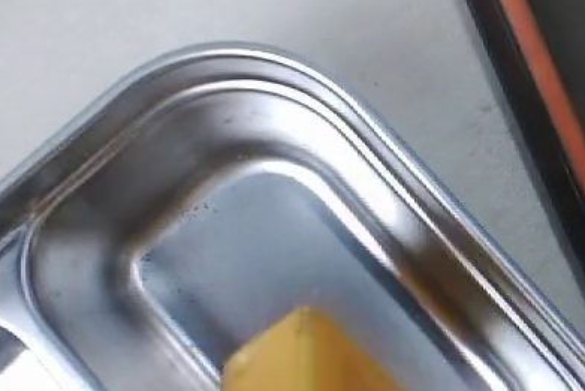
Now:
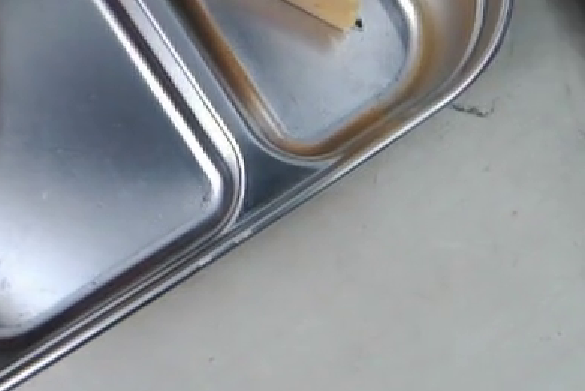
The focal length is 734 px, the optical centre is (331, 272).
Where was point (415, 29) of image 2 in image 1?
out of view
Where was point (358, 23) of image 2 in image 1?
out of view
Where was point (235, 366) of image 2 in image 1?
out of view
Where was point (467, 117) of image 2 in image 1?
out of view
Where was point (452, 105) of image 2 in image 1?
out of view
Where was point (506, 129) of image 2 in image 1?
out of view
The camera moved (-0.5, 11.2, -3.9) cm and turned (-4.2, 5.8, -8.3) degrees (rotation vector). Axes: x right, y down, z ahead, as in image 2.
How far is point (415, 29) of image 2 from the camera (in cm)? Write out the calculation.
In image 1: out of view, so can't triangulate
Depth by eye ~ 25.4 cm
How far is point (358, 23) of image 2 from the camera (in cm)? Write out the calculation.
In image 1: out of view, so can't triangulate
Depth by eye ~ 25.5 cm
